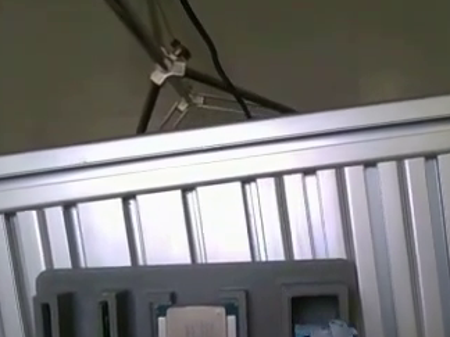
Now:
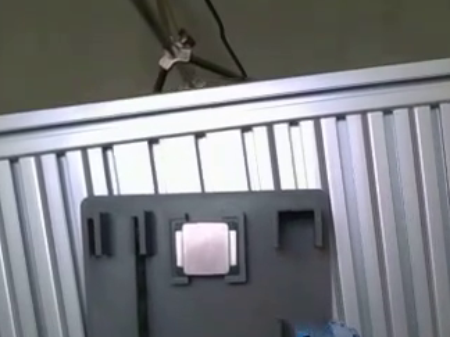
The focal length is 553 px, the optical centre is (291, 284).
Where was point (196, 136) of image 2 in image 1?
[183, 190]
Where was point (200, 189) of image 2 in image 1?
[190, 257]
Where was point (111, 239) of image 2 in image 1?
[75, 326]
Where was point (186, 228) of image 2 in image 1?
[172, 313]
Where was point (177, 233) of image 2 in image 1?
[160, 320]
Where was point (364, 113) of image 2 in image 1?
[400, 158]
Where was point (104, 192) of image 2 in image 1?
[67, 262]
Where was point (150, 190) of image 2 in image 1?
[126, 260]
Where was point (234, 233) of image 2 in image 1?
[233, 319]
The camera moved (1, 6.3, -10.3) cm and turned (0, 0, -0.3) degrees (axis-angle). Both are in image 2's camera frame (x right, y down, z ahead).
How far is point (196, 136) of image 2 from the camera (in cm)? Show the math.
Same point in image 1: (183, 190)
Lens distortion: small
With the camera's turn undone = (183, 190) rotated by (0, 0, 0.3) degrees = (183, 189)
Disparity in y = 189 - 136 = 53 px
Pixels from centre = 189 - 284 = -95 px
Depth = (focal length × move down - pixels from centre × move ahead) / disparity = (553 × 6.3 - (-95) × (-10.3)) / 53 = (3483.9 - 978.5) / 53 = 2505.4 / 53 = 47.3 cm
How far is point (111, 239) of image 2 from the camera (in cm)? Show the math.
Same point in image 1: (75, 326)
Lens distortion: small
With the camera's turn undone = (75, 326) rotated by (0, 0, 0.3) degrees = (75, 325)
Disparity in y = 325 - 239 = 86 px
Pixels from centre = 325 - 284 = 41 px
Depth = (focal length × move down - pixels from centre × move ahead) / disparity = (553 × 6.3 - 41 × (-10.3)) / 86 = (3483.9 - (-422.3)) / 86 = 3906.2 / 86 = 45.4 cm
